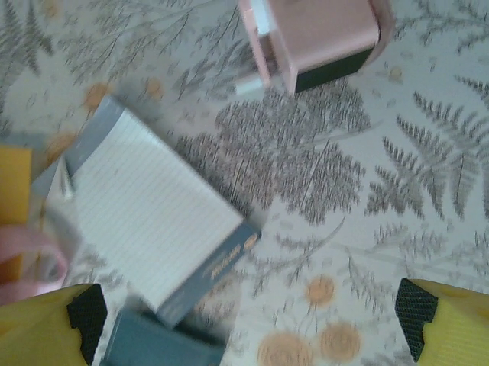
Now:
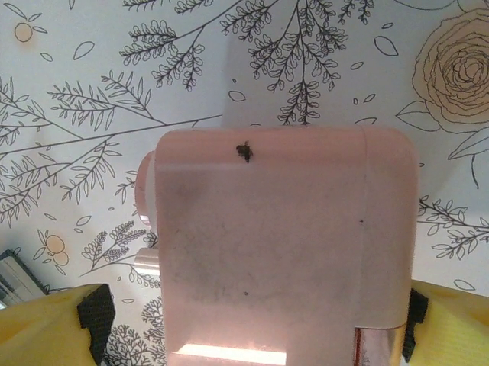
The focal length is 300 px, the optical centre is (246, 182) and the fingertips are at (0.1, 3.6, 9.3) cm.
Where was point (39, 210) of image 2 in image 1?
[143, 65]
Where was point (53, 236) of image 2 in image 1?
[151, 81]
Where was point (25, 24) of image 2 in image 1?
out of view
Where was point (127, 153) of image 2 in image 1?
[204, 15]
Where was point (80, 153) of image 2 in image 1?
[172, 22]
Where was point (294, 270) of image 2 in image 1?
out of view
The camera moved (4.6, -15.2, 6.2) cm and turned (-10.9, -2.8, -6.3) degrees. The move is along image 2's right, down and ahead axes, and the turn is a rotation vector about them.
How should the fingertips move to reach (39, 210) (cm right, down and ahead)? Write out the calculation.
Same point in image 1: (143, 65)
Lens distortion: small
Corrected for the turn = (143, 65) rotated by (10.9, 2.8, 6.3) degrees = (167, -16)
Parallax in y = -16 - 210 = -226 px
Pixels from centre = -16 - 182 = -198 px
Depth = (focal length * move down - pixels from centre * move ahead) / parallax = (300 * (-15.2) - (-198) * 6.2) / (-226) = (-4560 - (-1227.6)) / (-226) = -3332.4 / (-226) = 14.7 cm
Right of the camera ~ -10.3 cm
Down from the camera ~ 1.4 cm
From the fingertips = (right, down, depth) - fingertips = (-10.3, 1.4, 14.7) - (0.1, 3.6, 9.3) = (-10.4, -2.2, 5.4) cm
Between the fingers? no
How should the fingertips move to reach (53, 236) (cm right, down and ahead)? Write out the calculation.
Same point in image 1: (151, 81)
Lens distortion: small
Corrected for the turn = (151, 81) rotated by (10.9, 2.8, 6.3) degrees = (175, 4)
Parallax in y = 4 - 236 = -232 px
Pixels from centre = 4 - 182 = -178 px
Depth = (focal length * move down - pixels from centre * move ahead) / parallax = (300 * (-15.2) - (-178) * 6.2) / (-232) = (-4560 - (-1103.6)) / (-232) = -3456.4 / (-232) = 14.9 cm
Right of the camera ~ -9.8 cm
Down from the camera ~ 2.7 cm
From the fingertips = (right, down, depth) - fingertips = (-9.8, 2.7, 14.9) - (0.1, 3.6, 9.3) = (-9.9, -0.9, 5.6) cm
Between the fingers? no
